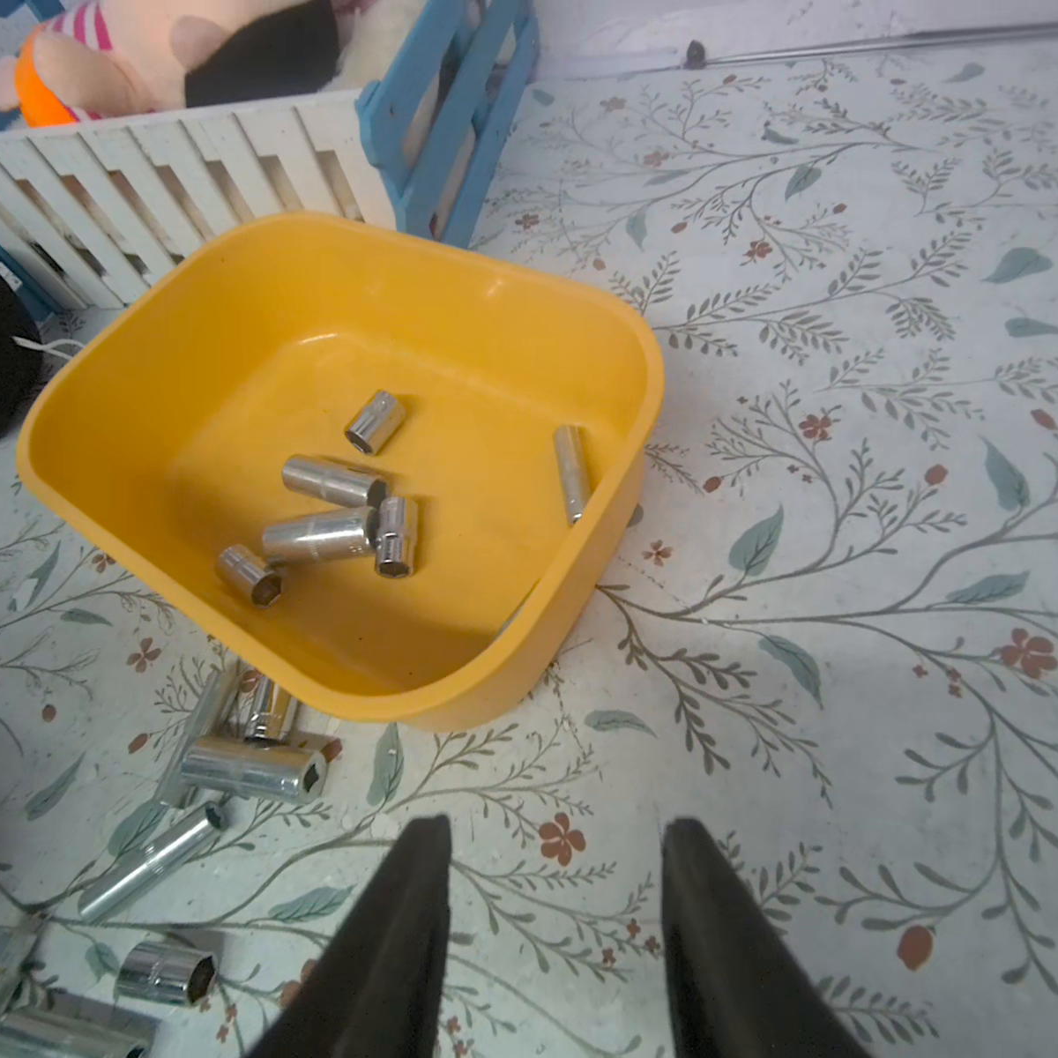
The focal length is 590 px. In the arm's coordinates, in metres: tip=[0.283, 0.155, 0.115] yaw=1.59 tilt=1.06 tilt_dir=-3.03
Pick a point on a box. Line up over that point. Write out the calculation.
Box: pixel (354, 304)
Where the gripper would land: (614, 898)
Error right in the picture ~ -0.119 m
Error up in the picture ~ 0.247 m
Picture right, in the arm's axes = (cos(yaw), sin(yaw)) = (cos(1.59), sin(1.59)) = (-0.019, 1.000)
Picture up, in the arm's axes = (-sin(yaw), cos(yaw)) = (-1.000, -0.019)
Move = error right * picture right + error up * picture up = -0.119 * (-0.019, 1.000) + 0.247 * (-1.000, -0.019) = (-0.245, -0.124) m
Goal = tip + move = (0.283, 0.155) + (-0.245, -0.124) = (0.038, 0.031) m
Distance to move = sqrt((-0.245)**2 + (-0.124)**2) = 0.275 m
Lined up already (within 0.02 m)? 0.275 >= 0.02, so no
